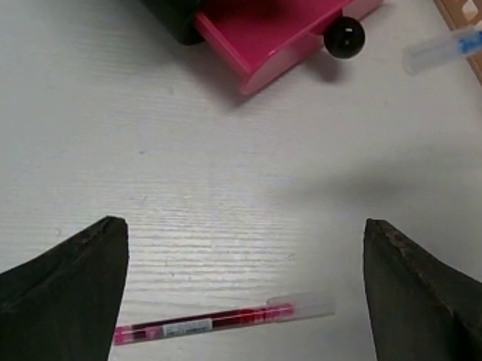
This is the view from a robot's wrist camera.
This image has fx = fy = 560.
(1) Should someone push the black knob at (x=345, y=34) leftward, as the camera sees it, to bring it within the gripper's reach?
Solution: Yes
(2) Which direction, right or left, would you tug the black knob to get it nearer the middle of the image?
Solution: Left
